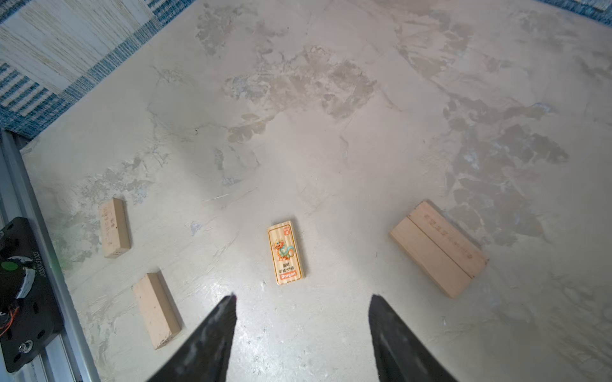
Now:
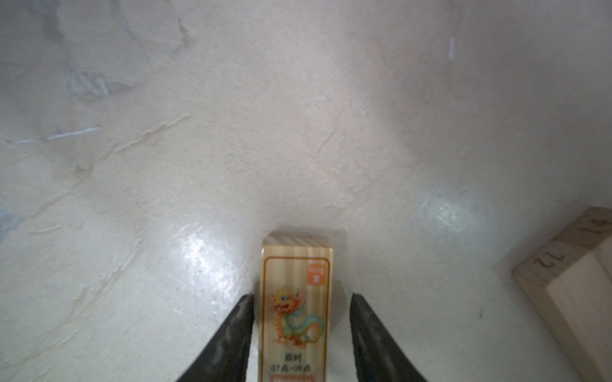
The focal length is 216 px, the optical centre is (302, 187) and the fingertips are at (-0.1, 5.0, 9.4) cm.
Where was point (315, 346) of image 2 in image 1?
[293, 258]
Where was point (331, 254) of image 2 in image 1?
[290, 222]
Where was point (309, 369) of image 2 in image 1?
[293, 268]
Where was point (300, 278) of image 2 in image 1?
[281, 234]
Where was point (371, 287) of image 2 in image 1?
[324, 244]
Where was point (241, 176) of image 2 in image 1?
[273, 204]
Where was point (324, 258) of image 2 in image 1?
[287, 224]
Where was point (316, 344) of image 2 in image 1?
[293, 257]
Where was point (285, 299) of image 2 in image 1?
[278, 243]
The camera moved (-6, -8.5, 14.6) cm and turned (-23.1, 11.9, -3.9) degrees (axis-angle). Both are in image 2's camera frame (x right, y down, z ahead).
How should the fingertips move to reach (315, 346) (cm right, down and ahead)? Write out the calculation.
In image 1: (293, 258)
Lens distortion: small
With the camera's turn undone = (293, 258) rotated by (23.1, -11.9, 3.9) degrees = (246, 167)
Disparity in y = 167 - 346 = -179 px
Pixels from centre = 167 - 187 = -20 px
Depth = (focal length · move down - pixels from centre · move ahead) / disparity = (216 · (-8.5) - (-20) · 14.6) / (-179) = (-1836 - (-292)) / (-179) = -1544 / (-179) = 8.6 cm
Right of the camera ≈ 0.5 cm
Down from the camera ≈ 6.0 cm
Offset = (right, down, depth) - fingertips = (0.5, 6.0, 8.6) - (-0.1, 5.0, 9.4) = (0.6, 1.0, -0.8) cm
Would the fingertips close on that exact spot? yes
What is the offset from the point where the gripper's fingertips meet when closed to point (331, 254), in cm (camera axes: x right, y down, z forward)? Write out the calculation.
In image 1: (290, 222)
Lens distortion: small
With the camera's turn undone = (290, 222) rotated by (23.1, -11.9, 3.9) degrees = (243, 130)
Disparity in y = 130 - 254 = -124 px
Pixels from centre = 130 - 187 = -57 px
Depth = (focal length · move down - pixels from centre · move ahead) / disparity = (216 · (-8.5) - (-57) · 14.6) / (-124) = (-1836 - (-832.2)) / (-124) = -1003.8 / (-124) = 8.1 cm
Right of the camera = (x - centre x) · depth / focal length = (331 - 302) · 8.1 / 216 = 1.1 cm
Down from the camera = (y - centre y) · depth / focal length = (254 - 187) · 8.1 / 216 = 2.5 cm
Offset = (right, down, depth) - fingertips = (1.1, 2.5, 8.1) - (-0.1, 5.0, 9.4) = (1.2, -2.5, -1.3) cm
Would the fingertips close on that exact spot? no
